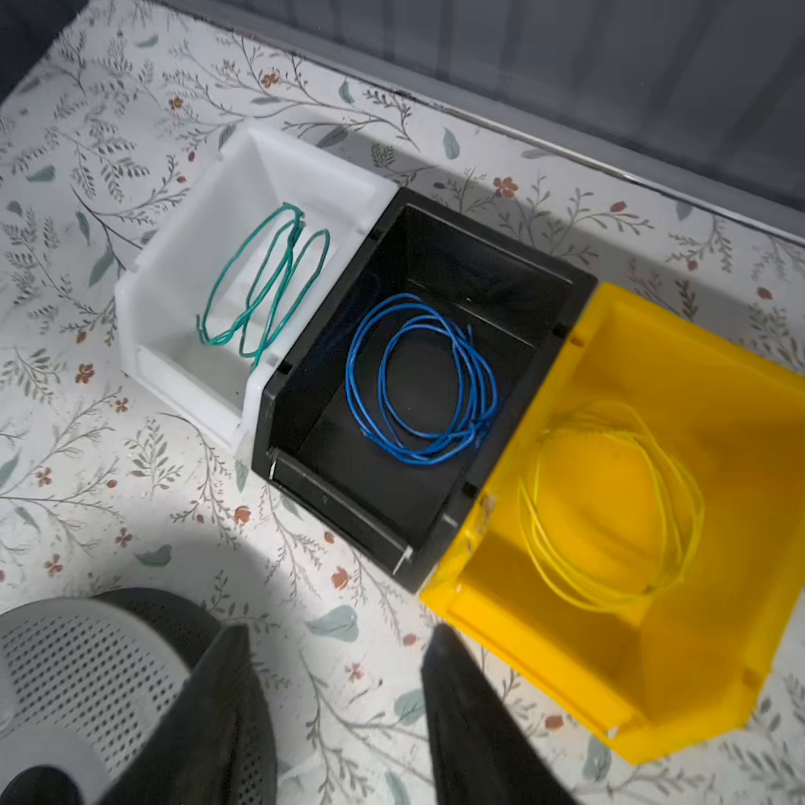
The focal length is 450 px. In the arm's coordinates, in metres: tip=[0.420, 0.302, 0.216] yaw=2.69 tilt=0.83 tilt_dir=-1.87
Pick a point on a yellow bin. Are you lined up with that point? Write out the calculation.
Yellow bin: at (693, 670)
Where the gripper would land if lowered straight down: (389, 597)
Gap right in the image ≈ 0.140 m
Gap up in the image ≈ -0.027 m
Image right, in the arm's axes = (cos(yaw), sin(yaw)) = (cos(2.69), sin(2.69)) = (-0.900, 0.436)
Image up, in the arm's axes = (-sin(yaw), cos(yaw)) = (-0.436, -0.900)
Move = gap right * image right + gap up * image up = 0.140 * (-0.900, 0.436) + (-0.027) * (-0.436, -0.900) = (-0.114, 0.085) m
Goal = tip + move = (0.420, 0.302) + (-0.114, 0.085) = (0.306, 0.387) m
Distance to move = sqrt((-0.114)^2 + 0.085^2) = 0.142 m
Lined up (within 0.02 m)? 0.142 >= 0.02, so no
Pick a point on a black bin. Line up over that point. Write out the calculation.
Black bin: at (346, 503)
Where the gripper would land if lowered straight down: (389, 597)
Gap right in the image ≈ -0.020 m
Gap up in the image ≈ 0.048 m
Image right, in the arm's axes = (cos(yaw), sin(yaw)) = (cos(2.69), sin(2.69)) = (-0.900, 0.436)
Image up, in the arm's axes = (-sin(yaw), cos(yaw)) = (-0.436, -0.900)
Move = gap right * image right + gap up * image up = -0.020 * (-0.900, 0.436) + 0.048 * (-0.436, -0.900) = (-0.003, -0.052) m
Goal = tip + move = (0.420, 0.302) + (-0.003, -0.052) = (0.417, 0.250) m
Distance to move = sqrt((-0.003)^2 + (-0.052)^2) = 0.052 m
Lined up before the move (within 0.02 m)? 0.052 >= 0.02, so no
